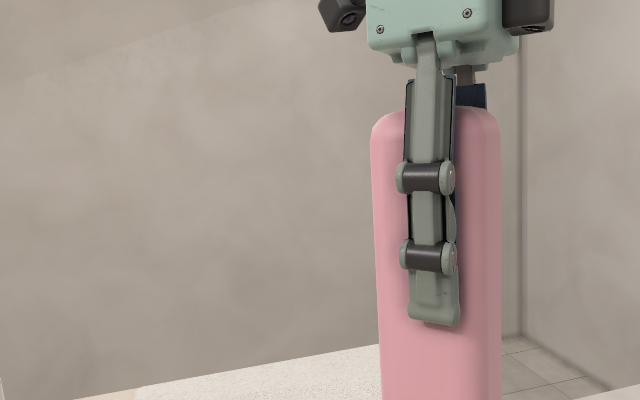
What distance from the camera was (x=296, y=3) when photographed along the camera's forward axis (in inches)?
78.86

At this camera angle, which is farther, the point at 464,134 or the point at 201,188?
the point at 201,188

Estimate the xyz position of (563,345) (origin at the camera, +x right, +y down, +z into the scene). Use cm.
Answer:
(120.5, 72.0, 221.7)

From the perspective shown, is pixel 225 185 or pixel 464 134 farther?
pixel 225 185

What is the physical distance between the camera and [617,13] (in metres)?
1.755

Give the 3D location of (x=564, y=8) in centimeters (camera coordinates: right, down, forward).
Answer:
(109.4, -85.7, 200.5)

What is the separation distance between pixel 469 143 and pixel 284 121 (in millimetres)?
1876

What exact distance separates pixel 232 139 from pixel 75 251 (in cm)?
82.3

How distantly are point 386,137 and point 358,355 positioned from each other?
1.572 feet

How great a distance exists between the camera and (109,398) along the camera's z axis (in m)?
0.631

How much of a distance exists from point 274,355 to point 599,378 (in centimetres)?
149.2

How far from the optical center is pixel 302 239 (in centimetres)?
214.8

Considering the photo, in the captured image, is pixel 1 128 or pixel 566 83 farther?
pixel 566 83

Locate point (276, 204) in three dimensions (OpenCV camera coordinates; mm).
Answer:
(-204, 21, 2096)

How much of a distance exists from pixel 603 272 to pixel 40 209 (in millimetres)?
2407

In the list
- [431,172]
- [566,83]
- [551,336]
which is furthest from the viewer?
[551,336]

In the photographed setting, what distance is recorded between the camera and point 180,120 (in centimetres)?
194.9

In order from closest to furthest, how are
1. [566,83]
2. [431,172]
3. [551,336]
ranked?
1. [431,172]
2. [566,83]
3. [551,336]

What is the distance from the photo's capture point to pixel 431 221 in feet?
0.715

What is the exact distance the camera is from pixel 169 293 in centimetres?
203.1

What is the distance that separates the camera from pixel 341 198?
216.8 cm

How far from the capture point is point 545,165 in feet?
7.268

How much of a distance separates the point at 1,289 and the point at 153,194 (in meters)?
0.724
